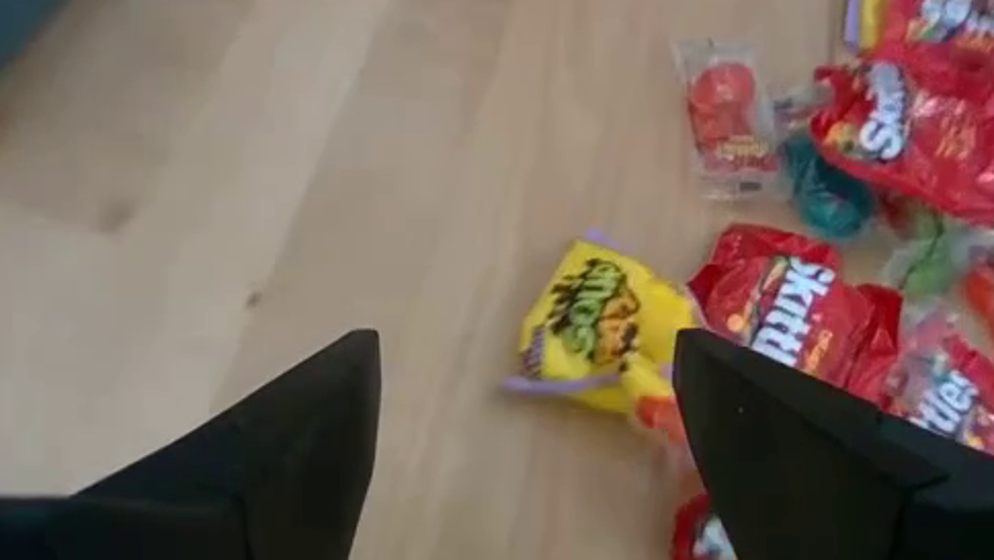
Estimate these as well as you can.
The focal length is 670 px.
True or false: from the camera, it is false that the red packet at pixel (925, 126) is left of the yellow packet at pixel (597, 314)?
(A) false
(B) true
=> B
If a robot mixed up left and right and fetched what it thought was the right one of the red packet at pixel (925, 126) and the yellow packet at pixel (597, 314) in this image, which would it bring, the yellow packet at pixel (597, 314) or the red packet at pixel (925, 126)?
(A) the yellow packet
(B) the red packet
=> A
